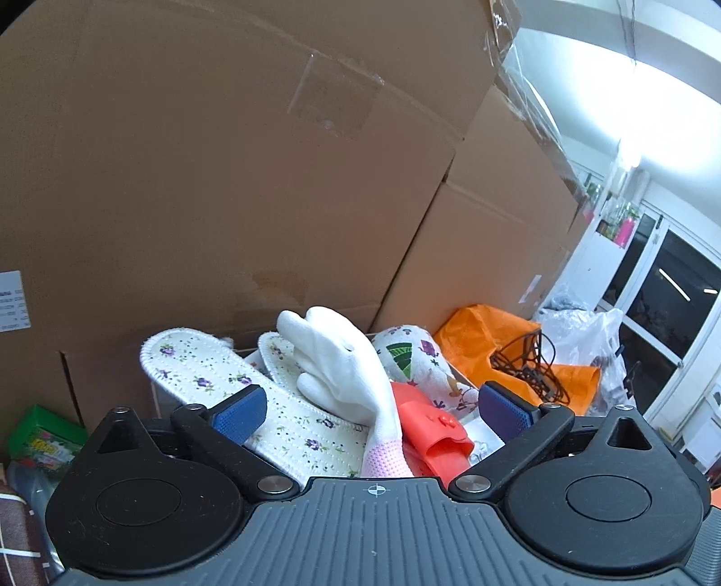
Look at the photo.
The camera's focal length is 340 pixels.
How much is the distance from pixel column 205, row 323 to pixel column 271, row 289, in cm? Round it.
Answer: Roughly 6 cm in a straight line.
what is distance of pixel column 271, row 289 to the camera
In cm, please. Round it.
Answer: Depth: 26 cm.
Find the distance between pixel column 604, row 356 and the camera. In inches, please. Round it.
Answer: It's roughly 25 in from the lens.
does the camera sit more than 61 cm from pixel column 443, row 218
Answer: No
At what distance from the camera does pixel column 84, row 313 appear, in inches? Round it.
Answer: 6 in or so.
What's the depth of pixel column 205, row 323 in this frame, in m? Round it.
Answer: 0.23 m.
